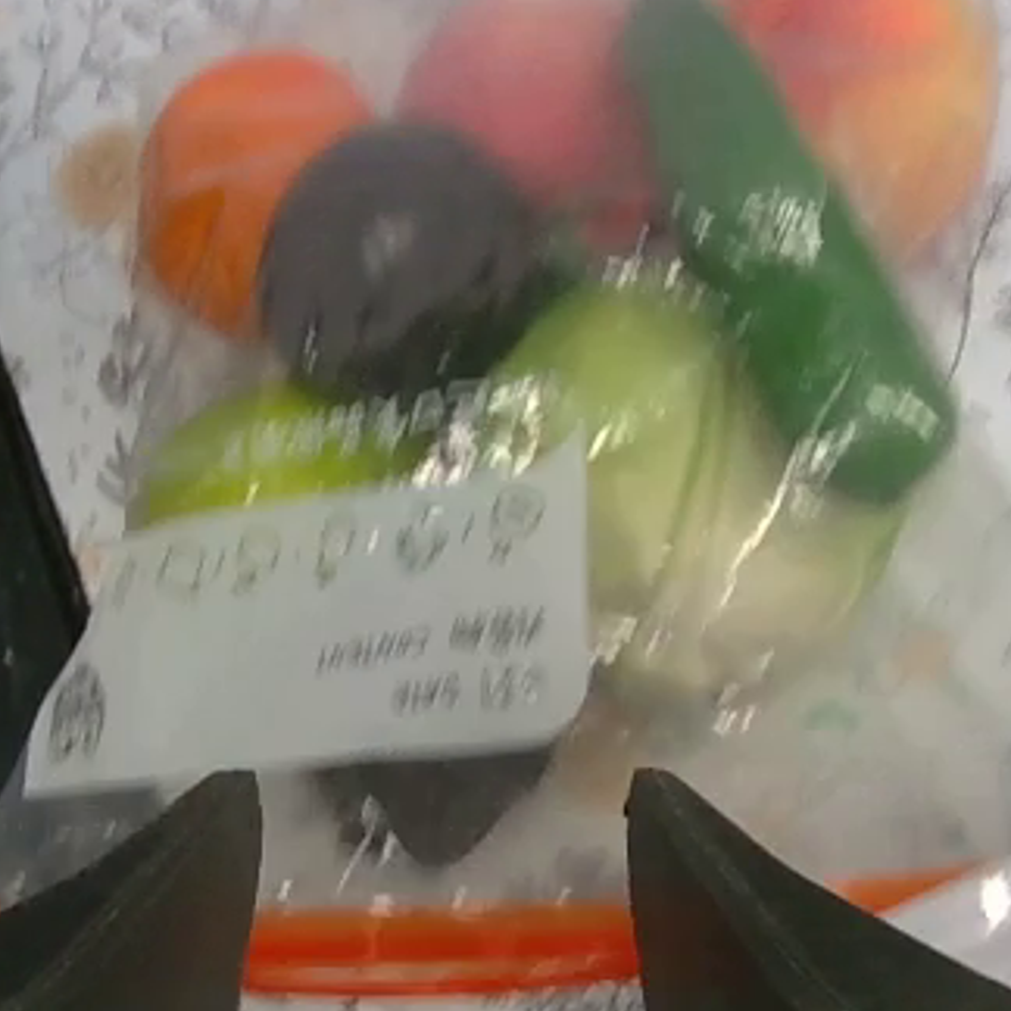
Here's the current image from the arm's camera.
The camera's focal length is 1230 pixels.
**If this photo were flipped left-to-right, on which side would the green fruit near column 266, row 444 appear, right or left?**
Right

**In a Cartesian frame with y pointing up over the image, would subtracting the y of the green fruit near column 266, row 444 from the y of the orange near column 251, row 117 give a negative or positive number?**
Positive

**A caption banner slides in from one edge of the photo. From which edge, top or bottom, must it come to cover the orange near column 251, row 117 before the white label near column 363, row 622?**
Top

